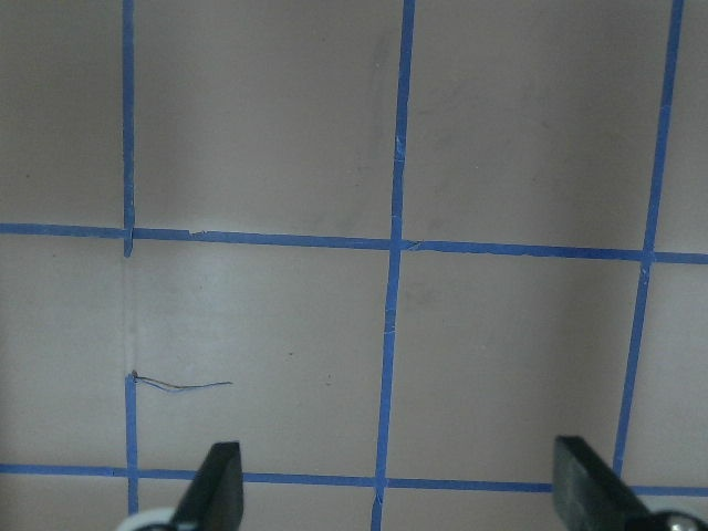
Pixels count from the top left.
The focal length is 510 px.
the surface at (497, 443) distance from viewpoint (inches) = 20
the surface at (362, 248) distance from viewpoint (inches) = 19
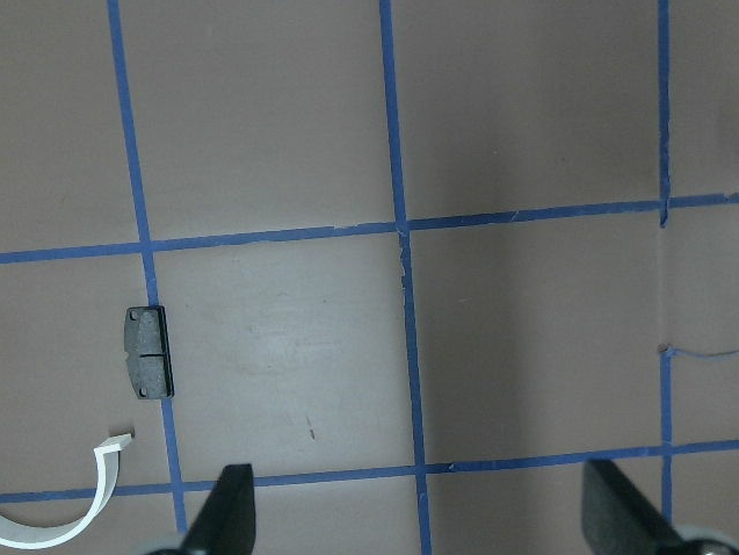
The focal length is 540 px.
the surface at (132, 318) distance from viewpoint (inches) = 20
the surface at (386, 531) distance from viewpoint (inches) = 22
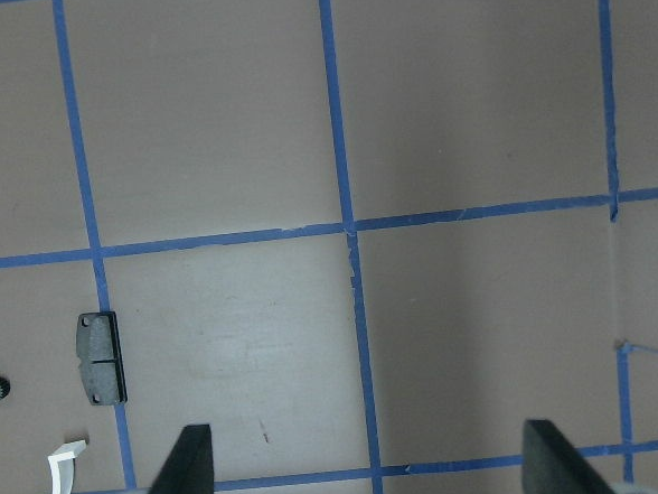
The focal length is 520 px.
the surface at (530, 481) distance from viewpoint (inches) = 5
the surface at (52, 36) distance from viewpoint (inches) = 18
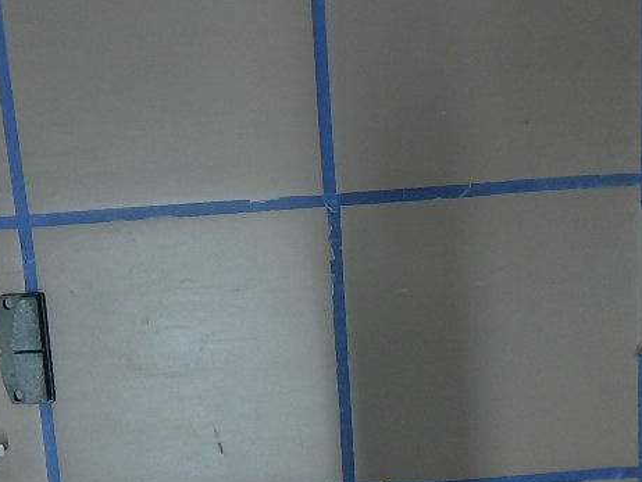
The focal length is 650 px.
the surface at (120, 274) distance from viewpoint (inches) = 20
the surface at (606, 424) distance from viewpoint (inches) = 21
